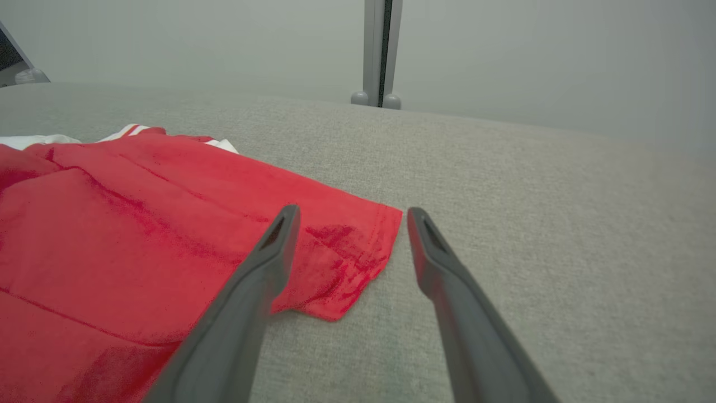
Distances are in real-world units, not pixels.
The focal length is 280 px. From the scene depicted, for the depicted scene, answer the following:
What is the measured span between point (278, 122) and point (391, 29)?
0.34 m

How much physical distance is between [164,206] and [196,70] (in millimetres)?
631

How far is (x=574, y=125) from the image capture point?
0.53 meters

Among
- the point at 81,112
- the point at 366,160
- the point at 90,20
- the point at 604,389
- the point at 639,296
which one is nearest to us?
the point at 604,389

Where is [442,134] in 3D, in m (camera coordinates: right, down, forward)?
(0.088, -0.066, 0.280)

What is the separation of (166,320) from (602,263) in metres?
0.24

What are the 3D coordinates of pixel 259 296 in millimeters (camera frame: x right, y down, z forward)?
(-25, 25, 71)

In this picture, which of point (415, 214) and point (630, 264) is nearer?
point (415, 214)

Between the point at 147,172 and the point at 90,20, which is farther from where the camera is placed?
the point at 90,20

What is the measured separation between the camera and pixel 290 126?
10.90 inches

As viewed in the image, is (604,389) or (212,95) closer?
(604,389)

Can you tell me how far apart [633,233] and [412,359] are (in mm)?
188

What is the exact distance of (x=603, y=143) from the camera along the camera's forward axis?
0.923 feet

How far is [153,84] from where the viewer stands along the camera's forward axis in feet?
2.23

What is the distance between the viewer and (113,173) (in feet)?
0.49

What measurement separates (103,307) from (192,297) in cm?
3.4

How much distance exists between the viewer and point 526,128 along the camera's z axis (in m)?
0.31

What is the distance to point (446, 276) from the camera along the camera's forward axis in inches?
3.06

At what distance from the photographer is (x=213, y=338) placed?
57 millimetres

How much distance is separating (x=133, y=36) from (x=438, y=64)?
67.5cm

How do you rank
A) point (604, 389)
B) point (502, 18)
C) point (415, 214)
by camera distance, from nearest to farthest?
point (415, 214)
point (604, 389)
point (502, 18)

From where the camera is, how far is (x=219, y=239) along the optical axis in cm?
13.7

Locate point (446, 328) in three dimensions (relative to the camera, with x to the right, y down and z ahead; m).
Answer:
(0.024, 0.034, 0.072)
